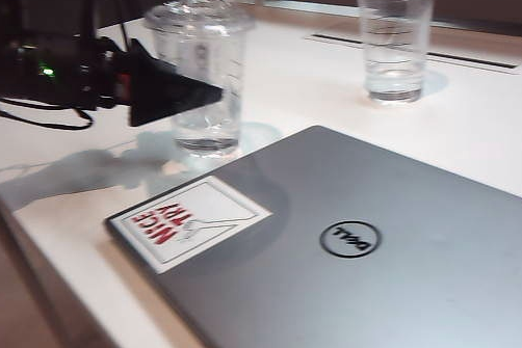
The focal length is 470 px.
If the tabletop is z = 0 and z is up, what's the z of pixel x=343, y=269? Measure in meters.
0.022 meters.
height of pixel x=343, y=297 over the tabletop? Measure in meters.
0.022 meters.
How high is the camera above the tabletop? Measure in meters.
0.217 meters.
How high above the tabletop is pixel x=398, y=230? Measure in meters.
0.023 meters.
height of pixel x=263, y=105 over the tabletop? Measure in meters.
0.000 meters.
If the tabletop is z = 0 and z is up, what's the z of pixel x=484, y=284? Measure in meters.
0.024 meters.
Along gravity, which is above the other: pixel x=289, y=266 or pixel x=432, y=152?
Pixel x=289, y=266.
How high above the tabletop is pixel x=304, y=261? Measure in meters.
0.022 meters.
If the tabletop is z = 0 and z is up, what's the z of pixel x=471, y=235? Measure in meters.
0.024 meters.
